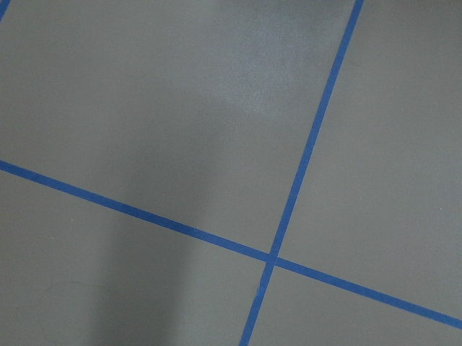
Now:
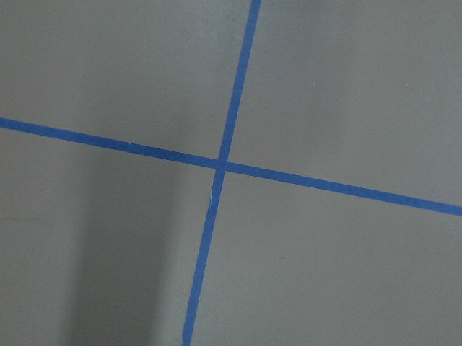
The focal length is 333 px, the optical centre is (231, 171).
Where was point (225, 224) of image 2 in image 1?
[268, 315]
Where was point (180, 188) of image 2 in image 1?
[232, 276]
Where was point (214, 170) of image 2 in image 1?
[264, 263]
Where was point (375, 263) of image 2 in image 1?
out of view
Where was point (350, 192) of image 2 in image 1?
[383, 299]
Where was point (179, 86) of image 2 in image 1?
[244, 183]
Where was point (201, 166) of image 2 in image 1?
[254, 258]
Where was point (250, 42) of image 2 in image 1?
[311, 154]
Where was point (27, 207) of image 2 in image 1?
[92, 275]
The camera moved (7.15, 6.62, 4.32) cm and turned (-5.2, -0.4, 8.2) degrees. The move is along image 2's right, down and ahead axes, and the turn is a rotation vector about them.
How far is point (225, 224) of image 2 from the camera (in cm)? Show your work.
In image 1: (268, 315)
Lens distortion: small
Corrected for the turn = (268, 315) rotated by (5.2, 0.4, -8.2) degrees = (286, 274)
Shift in x = 286 - 225 = 61 px
Pixels from centre = 286 - 231 = 55 px
Depth = (focal length * move right - pixels from centre * move ahead) / shift = (333 * 7.15 - 55 * 4.32) / 61 = (2380.95 - 237.6) / 61 = 2143.35 / 61 = 35.1 cm
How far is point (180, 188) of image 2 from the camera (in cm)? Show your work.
In image 1: (232, 276)
Lens distortion: small
Corrected for the turn = (232, 276) rotated by (5.2, 0.4, -8.2) degrees = (247, 242)
Shift in x = 247 - 180 = 67 px
Pixels from centre = 247 - 231 = 16 px
Depth = (focal length * move right - pixels from centre * move ahead) / shift = (333 * 7.15 - 16 * 4.32) / 67 = (2380.95 - 69.12) / 67 = 2311.83 / 67 = 34.5 cm
